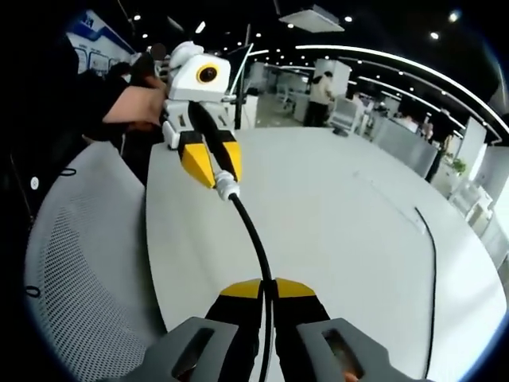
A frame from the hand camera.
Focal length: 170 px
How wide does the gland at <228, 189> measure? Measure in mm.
20 mm

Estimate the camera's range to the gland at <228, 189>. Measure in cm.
14.9 cm

